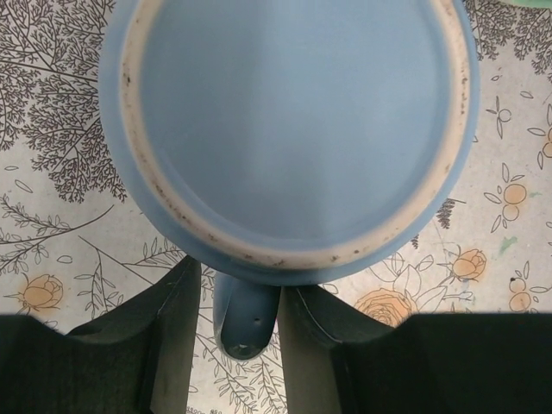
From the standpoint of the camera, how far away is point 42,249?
0.547ft

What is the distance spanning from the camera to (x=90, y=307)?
0.174 m

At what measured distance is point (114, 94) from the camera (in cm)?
8.8

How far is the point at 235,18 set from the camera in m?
0.091

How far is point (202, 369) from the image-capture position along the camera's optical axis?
0.188 metres

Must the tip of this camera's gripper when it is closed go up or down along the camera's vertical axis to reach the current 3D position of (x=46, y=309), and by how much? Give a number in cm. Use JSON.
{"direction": "down", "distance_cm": 3.0}

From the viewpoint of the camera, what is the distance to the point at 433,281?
205mm

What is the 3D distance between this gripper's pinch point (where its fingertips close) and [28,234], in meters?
0.104

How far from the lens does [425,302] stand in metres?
0.205

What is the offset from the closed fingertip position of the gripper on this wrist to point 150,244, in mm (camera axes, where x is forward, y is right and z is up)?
(27, -46, 2)

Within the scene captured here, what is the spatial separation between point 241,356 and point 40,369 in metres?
0.089

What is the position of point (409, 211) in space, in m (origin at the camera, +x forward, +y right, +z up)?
(0.103, 0.035, -0.001)

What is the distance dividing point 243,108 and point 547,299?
216mm

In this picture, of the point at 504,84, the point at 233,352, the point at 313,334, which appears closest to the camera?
the point at 313,334

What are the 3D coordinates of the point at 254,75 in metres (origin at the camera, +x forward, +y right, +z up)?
(0.093, -0.005, 0.033)

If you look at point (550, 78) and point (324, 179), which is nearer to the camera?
point (324, 179)

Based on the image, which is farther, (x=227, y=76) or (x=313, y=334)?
(x=227, y=76)

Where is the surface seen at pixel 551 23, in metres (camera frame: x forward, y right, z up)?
(0.198, 0.137, 0.092)

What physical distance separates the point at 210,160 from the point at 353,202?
0.039m

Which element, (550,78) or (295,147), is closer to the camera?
(295,147)

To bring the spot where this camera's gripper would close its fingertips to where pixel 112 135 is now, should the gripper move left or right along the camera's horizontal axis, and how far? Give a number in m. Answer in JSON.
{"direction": "left", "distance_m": 0.026}

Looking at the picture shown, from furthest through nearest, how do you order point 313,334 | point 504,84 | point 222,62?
point 504,84
point 222,62
point 313,334

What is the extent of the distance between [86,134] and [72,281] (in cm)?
7.1

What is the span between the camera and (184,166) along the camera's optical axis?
0.092 m

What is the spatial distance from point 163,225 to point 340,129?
52mm

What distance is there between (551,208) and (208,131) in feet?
0.670

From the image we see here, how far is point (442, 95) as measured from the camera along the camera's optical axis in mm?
101
